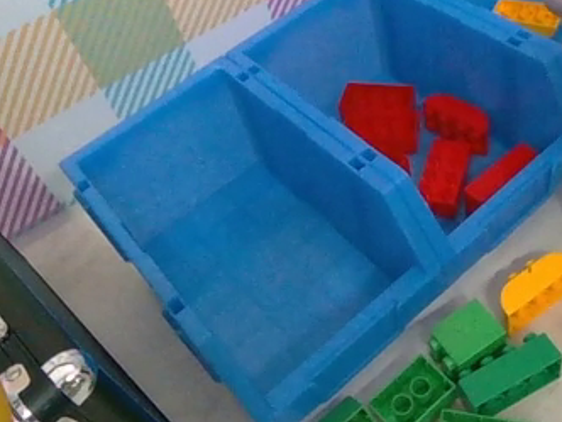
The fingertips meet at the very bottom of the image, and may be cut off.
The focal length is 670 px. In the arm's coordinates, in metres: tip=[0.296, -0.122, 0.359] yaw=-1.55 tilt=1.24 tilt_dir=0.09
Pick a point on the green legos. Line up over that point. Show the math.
Green legos: at (461, 421)
Where the gripper would land: below the picture
Offset right in the picture ≈ 0.015 m
Offset up in the picture ≈ 0.130 m
Picture right, in the arm's axes = (cos(yaw), sin(yaw)) = (cos(-1.55), sin(-1.55)) = (0.021, -1.000)
Picture up, in the arm's axes = (-sin(yaw), cos(yaw)) = (1.000, 0.021)
Move = offset right × picture right + offset up × picture up = 0.015 × (0.021, -1.000) + 0.130 × (1.000, 0.021) = (0.130, -0.012) m
Target = tip + move = (0.296, -0.122) + (0.130, -0.012) = (0.426, -0.134) m
Length of the move = √(0.130² + (-0.012)²) = 0.131 m
Lined up before the move (within 0.02 m)? 0.131 ≥ 0.02, so no
